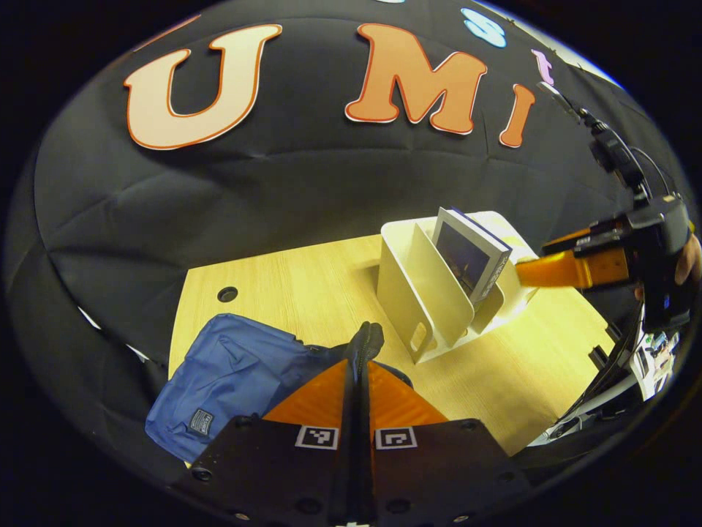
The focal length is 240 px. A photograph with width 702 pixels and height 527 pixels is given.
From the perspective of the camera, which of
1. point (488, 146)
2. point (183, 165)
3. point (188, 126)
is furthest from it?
point (488, 146)

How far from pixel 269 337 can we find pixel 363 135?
1.530 feet

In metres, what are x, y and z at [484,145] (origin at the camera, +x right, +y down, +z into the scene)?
(0.403, -0.408, 0.531)

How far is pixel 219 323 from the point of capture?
1.018ft

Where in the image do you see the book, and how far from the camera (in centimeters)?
(470,255), 36.9 centimeters

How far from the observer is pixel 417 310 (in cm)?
35.7

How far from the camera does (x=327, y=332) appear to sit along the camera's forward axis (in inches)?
17.74

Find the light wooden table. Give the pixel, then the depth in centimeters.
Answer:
(295,285), 54.3 centimeters

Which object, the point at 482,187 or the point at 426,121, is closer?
the point at 426,121

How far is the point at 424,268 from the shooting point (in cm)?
46.7

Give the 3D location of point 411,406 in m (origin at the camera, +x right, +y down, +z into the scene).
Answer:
(0.027, 0.073, 0.083)

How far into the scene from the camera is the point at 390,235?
451 millimetres

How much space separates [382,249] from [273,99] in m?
0.39

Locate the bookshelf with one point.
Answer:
(419, 293)

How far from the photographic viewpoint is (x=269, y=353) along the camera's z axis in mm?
289

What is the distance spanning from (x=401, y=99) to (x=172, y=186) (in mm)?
516

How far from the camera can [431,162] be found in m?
0.53

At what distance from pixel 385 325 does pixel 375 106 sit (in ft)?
1.71

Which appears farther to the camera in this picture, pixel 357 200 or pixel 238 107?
pixel 357 200

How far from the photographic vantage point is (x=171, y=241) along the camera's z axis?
17.36 inches

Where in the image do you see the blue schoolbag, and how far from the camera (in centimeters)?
(228, 372), 25.6 centimeters
